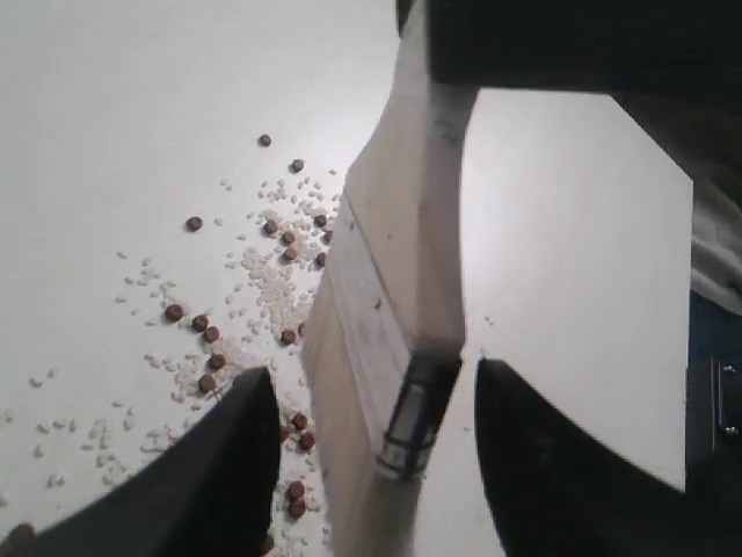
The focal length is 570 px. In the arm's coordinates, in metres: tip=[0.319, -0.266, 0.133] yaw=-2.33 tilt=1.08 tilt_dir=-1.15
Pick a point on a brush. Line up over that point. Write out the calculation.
Brush: at (385, 325)
Going straight down, the gripper lands at: (376, 404)
Error right in the picture ≈ -0.006 m
Error up in the picture ≈ 0.012 m
Picture right, in the arm's axes = (cos(yaw), sin(yaw)) = (cos(-2.33), sin(-2.33)) = (-0.688, -0.725)
Picture up, in the arm's axes = (-sin(yaw), cos(yaw)) = (0.725, -0.688)
Move = error right × picture right + error up × picture up = -0.006 × (-0.688, -0.725) + 0.012 × (0.725, -0.688) = (0.013, -0.004) m
New position = tip + move = (0.319, -0.266) + (0.013, -0.004) = (0.332, -0.270) m
Distance to move = √(0.013² + (-0.004)²) = 0.014 m
Already lined up (within 0.02 m)? 0.014 < 0.02, so yes
